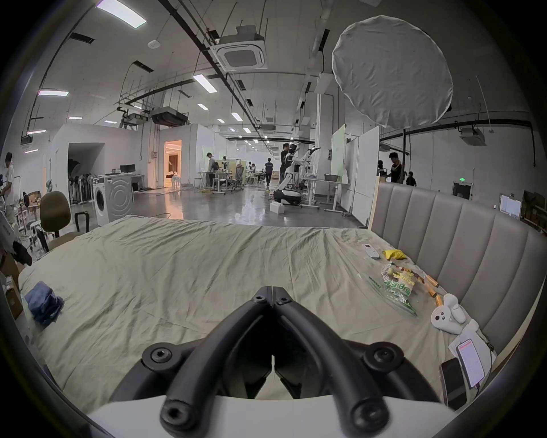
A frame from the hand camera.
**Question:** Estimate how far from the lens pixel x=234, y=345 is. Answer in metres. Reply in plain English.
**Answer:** In camera coordinates, pixel x=234, y=345 has a depth of 0.053 metres.

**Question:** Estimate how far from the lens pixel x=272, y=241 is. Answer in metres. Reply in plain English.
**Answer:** In camera coordinates, pixel x=272, y=241 has a depth of 0.792 metres.

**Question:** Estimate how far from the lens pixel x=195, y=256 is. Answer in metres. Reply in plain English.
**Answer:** In camera coordinates, pixel x=195, y=256 has a depth of 0.591 metres.

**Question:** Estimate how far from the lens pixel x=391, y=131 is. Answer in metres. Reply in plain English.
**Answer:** In camera coordinates, pixel x=391, y=131 has a depth of 6.106 metres.

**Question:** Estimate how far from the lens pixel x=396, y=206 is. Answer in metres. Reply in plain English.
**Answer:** In camera coordinates, pixel x=396, y=206 has a depth of 0.729 metres.

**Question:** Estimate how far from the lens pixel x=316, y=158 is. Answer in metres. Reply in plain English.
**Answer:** In camera coordinates, pixel x=316, y=158 has a depth of 5.607 metres.

